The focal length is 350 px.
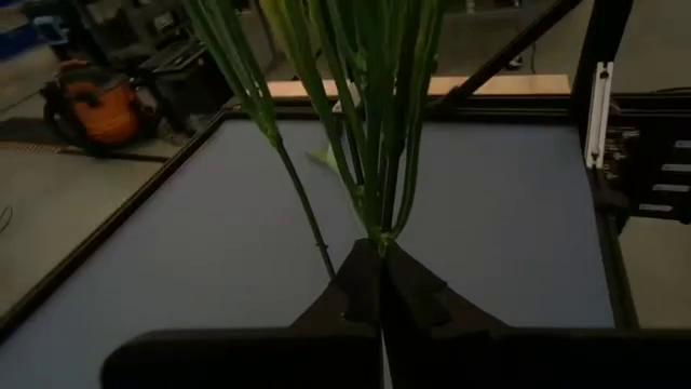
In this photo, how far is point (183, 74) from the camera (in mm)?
2347

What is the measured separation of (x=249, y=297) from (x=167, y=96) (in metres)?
2.589

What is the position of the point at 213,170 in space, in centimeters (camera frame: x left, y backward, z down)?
(26.8, -69.5, -5.5)

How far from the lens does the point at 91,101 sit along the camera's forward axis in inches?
104.74

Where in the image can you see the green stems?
[367, 152]

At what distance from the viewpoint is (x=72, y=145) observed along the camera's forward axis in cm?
290.7

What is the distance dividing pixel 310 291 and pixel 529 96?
53.2 centimetres

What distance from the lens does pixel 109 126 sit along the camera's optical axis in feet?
9.048

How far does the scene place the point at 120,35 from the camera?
349.5 centimetres

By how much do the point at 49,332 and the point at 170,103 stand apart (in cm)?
251.6

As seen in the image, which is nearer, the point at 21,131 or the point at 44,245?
the point at 44,245

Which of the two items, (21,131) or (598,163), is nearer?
(598,163)

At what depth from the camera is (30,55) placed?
380.6 centimetres

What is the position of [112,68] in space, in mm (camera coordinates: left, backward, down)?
(1997, -2938, -1097)

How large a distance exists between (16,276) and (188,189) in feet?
6.977

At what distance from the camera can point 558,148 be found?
55.4 centimetres

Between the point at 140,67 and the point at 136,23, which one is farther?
the point at 136,23

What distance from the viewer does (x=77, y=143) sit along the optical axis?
2826 mm
